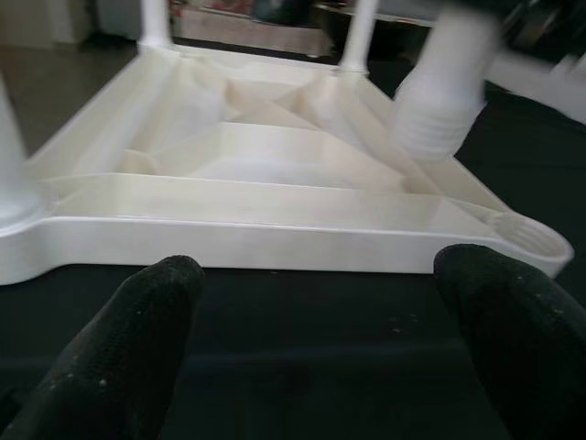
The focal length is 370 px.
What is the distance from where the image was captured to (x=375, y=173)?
12.39 inches

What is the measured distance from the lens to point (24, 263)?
17.9cm

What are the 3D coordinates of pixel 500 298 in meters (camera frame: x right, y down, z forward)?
(0.041, 0.016, 0.075)

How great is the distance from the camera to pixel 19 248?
6.90 inches

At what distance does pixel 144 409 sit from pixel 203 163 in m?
0.26

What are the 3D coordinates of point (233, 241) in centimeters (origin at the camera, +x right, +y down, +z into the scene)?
(-3.5, 1.2, 20.5)

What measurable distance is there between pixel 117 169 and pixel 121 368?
0.694 feet

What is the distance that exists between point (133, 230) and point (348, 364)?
13.3cm

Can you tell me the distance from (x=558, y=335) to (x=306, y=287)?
0.551 feet

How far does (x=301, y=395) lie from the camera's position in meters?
0.18

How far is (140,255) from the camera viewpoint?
0.20 metres

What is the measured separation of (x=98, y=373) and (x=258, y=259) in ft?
0.51

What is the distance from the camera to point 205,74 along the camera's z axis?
47.8 centimetres

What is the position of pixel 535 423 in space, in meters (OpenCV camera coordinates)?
(0.043, 0.036, 0.067)

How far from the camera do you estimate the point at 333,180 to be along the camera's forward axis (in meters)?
0.33

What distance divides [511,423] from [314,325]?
0.14m

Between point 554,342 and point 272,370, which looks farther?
point 272,370

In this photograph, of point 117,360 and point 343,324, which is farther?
point 343,324

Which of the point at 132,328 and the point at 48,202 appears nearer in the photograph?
the point at 132,328

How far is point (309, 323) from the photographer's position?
0.21 m

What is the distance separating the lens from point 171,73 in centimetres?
45.1
